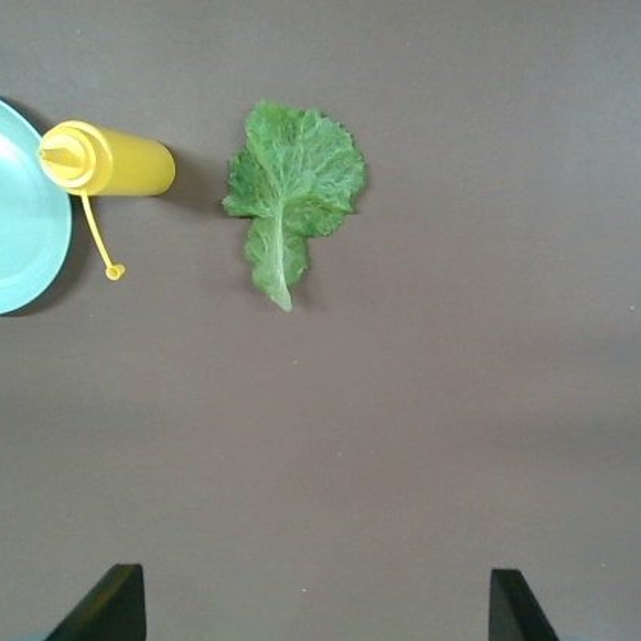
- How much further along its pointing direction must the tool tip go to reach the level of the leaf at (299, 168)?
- 367 millimetres.
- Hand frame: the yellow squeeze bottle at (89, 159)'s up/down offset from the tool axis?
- Up 170 millimetres.
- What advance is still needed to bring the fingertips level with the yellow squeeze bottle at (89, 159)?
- 241 millimetres.
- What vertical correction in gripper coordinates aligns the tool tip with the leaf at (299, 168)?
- Up 191 millimetres.
